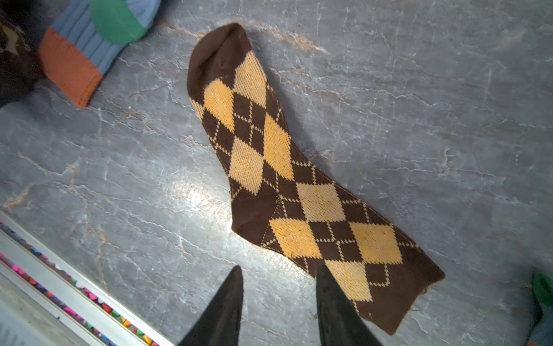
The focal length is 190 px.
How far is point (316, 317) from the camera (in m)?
0.176
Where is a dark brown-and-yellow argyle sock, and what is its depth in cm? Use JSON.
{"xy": [296, 214], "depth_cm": 17.0}
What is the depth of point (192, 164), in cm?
18.5
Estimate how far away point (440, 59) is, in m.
0.159
